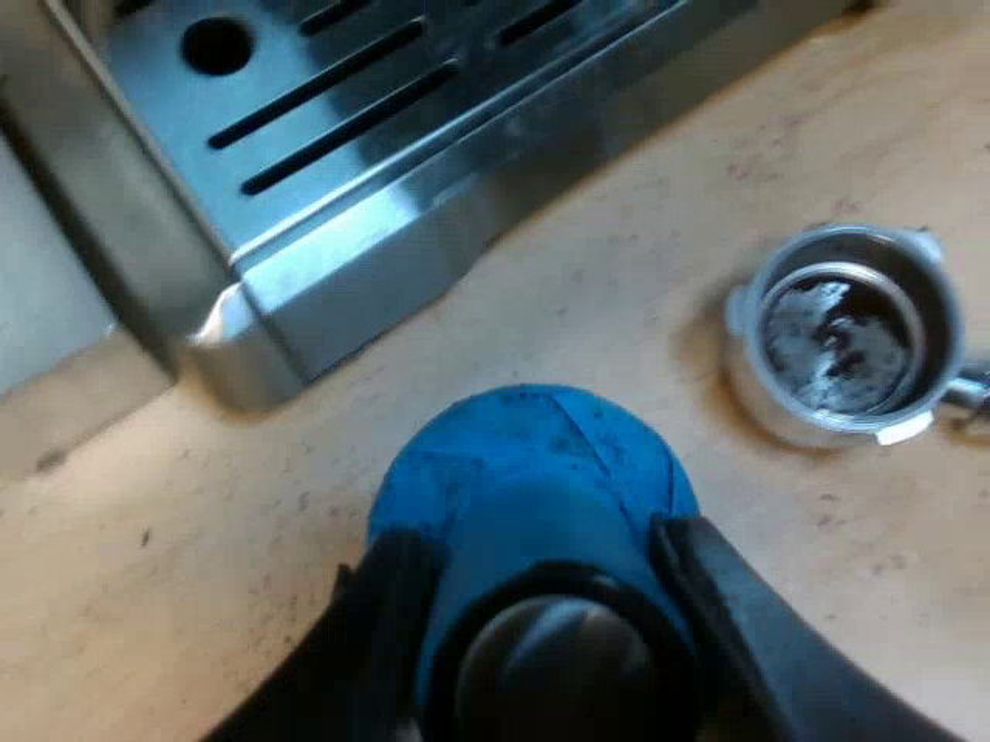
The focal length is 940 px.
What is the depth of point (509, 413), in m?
0.135
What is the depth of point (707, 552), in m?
0.106
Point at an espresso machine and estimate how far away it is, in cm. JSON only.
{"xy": [356, 170], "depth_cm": 24.6}
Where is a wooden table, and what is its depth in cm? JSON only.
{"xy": [155, 586], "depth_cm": 26.9}
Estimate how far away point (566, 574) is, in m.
0.084
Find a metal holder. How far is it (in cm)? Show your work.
Position in the image: (746, 348)
Endpoints: (844, 224), (844, 445)
Size in pixels = 445 - 224 = 221 px
Real size ≈ 6.3 cm
Distance from the camera = focal length * real size / size in pixels = 940 * 6.3 / 221 = 26.8 cm
